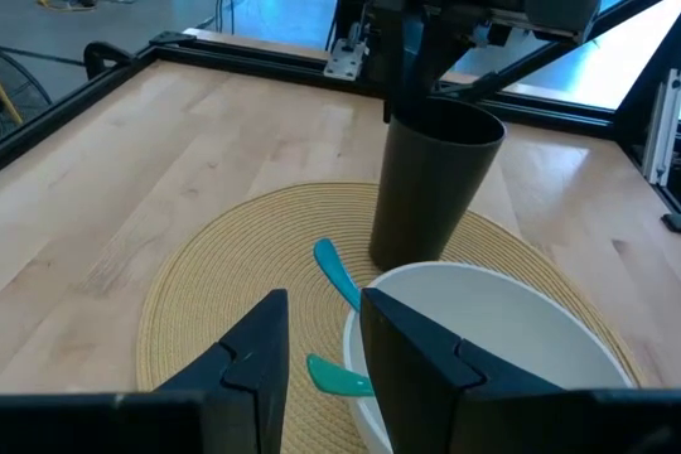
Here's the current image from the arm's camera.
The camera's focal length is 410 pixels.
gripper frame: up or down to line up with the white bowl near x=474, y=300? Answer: down
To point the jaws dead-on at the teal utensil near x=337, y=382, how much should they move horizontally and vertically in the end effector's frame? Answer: 0.6 in to the right / 2.8 in down
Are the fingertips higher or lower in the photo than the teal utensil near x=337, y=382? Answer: higher
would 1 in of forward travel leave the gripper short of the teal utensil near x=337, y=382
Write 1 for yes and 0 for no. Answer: 1
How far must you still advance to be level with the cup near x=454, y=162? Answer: approximately 6.4 in
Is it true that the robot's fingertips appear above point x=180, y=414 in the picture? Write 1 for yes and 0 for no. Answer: 1
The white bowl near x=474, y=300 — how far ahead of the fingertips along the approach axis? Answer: approximately 5.5 in
